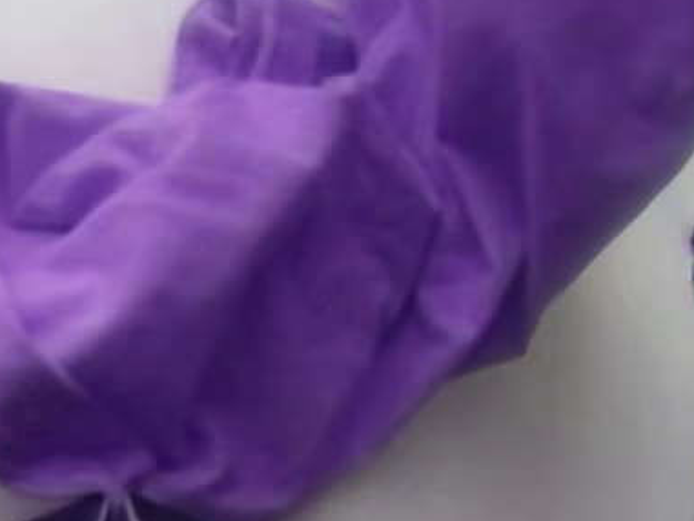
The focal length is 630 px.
camera-to-point at <549, 467> distance (m) = 0.255
the point at <370, 234> camera range (m) = 0.166
shallower of the point at <234, 62> and the point at <224, 255> = point at <224, 255>
range to the point at <514, 429> (m) = 0.243
camera-to-point at <574, 339> distance (m) = 0.297
the point at <523, 459> depth from viewpoint (m) = 0.242
the point at <574, 339>–the point at <549, 467> distance (m) = 0.068
